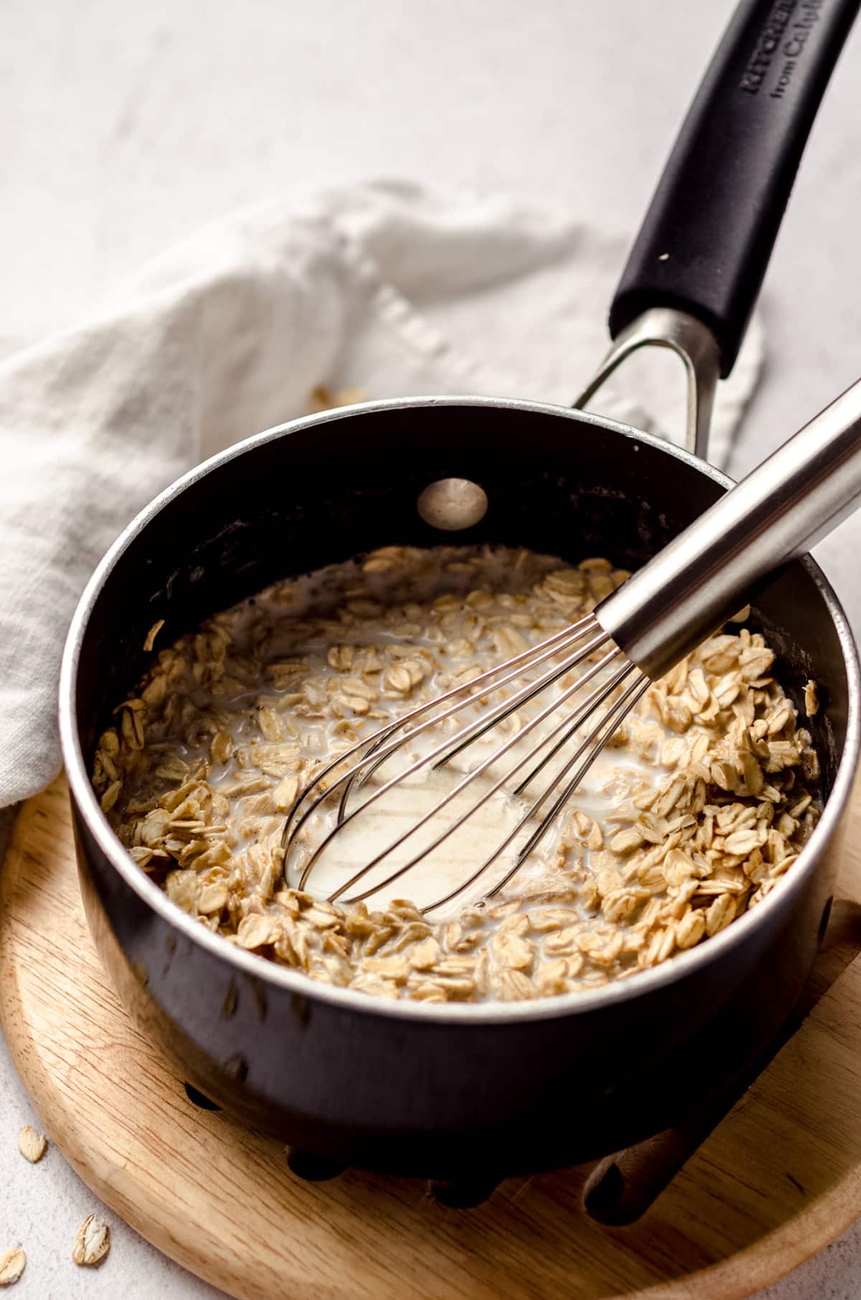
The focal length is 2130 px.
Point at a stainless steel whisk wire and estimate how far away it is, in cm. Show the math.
Position in the image: (468, 737)
Opposite edges: (299, 880), (627, 662)
Size in pixels = √((627 - 299)² + (880 - 662)²) = 394 px
Real size ≈ 7.9 cm
Distance from the camera = focal length · real size / size in pixels = 2130 · 7.9 / 394 = 42.7 cm
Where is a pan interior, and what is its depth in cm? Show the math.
Position in the image: (379, 504)
Opposite edges: (134, 531), (805, 562)
Size in pixels = √((805 - 134)² + (562 - 531)²) = 672 px
Real size ≈ 15.0 cm
Distance from the camera = focal length · real size / size in pixels = 2130 · 15.0 / 672 = 47.5 cm
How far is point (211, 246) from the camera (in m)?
0.54
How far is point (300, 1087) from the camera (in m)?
0.38
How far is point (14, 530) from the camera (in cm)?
47.8
